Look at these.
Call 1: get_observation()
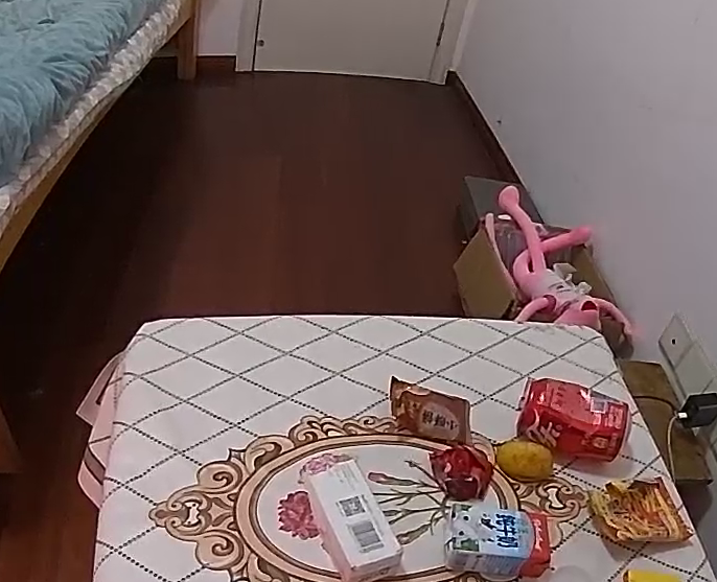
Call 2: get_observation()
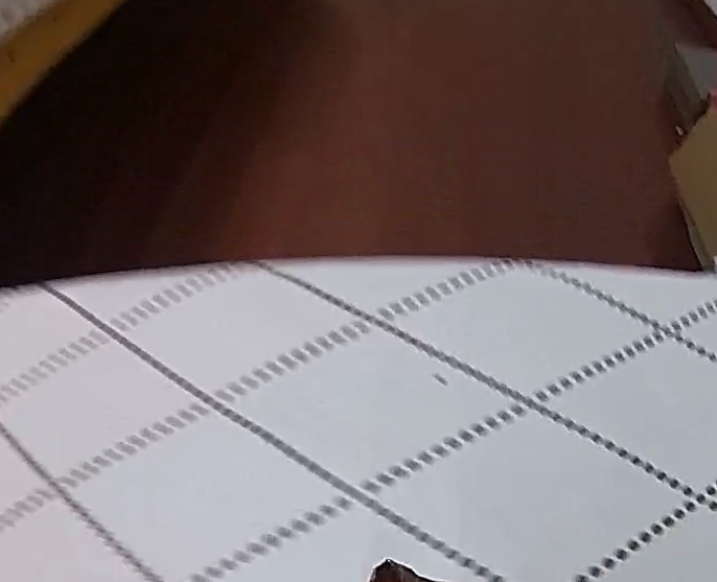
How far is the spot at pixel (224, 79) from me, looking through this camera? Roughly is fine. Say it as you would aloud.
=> one hundred thirty-one centimetres
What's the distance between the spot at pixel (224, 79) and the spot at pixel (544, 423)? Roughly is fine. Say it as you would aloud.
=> one hundred twenty-seven centimetres
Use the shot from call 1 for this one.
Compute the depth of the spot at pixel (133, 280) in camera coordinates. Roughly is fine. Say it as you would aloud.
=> one hundred forty-five centimetres
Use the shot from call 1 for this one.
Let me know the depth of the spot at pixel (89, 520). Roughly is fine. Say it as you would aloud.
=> ninety-four centimetres
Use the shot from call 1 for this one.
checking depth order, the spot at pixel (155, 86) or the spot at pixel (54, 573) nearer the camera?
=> the spot at pixel (54, 573)
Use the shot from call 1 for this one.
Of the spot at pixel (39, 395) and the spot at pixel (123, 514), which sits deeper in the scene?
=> the spot at pixel (39, 395)
